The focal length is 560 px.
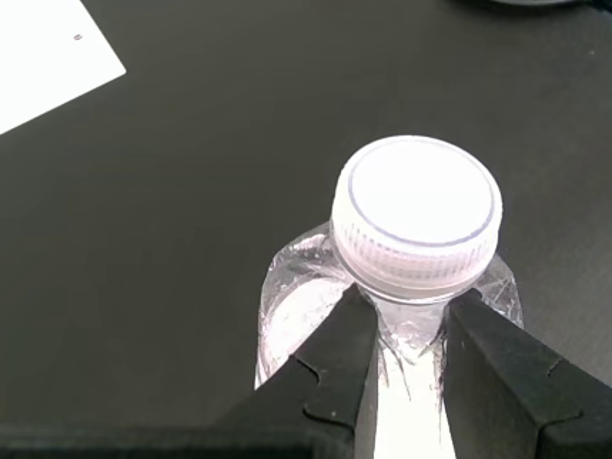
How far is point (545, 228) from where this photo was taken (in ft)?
1.154

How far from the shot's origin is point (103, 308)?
372 millimetres

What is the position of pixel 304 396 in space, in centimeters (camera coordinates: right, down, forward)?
(0.0, 1.9, 6.3)

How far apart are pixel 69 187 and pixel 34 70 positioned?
14.4 centimetres

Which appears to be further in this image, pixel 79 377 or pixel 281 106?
pixel 281 106

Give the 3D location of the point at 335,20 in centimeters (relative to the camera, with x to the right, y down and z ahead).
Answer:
(2.6, -18.3, 48.3)

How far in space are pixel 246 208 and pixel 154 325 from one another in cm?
9.8

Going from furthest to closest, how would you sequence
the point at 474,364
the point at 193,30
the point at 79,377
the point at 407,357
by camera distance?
the point at 193,30, the point at 79,377, the point at 407,357, the point at 474,364

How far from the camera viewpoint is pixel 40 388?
0.350 metres

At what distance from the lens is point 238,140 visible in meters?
0.429

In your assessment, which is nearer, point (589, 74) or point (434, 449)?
point (434, 449)

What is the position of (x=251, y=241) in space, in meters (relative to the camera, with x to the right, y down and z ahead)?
(-0.036, 0.008, 0.381)

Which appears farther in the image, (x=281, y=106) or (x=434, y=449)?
(x=281, y=106)

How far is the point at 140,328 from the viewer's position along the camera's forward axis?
36.0 centimetres

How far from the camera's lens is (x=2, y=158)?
0.453 metres

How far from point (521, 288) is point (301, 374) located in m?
0.297

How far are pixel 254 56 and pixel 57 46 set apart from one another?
18.5 centimetres

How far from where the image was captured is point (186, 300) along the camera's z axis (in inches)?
14.39

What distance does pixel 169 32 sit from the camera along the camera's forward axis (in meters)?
0.506

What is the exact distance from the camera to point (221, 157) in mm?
422

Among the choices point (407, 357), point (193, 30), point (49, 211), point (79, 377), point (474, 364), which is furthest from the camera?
point (193, 30)

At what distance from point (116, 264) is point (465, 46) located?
31.7 centimetres

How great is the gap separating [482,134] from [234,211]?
18.7 centimetres
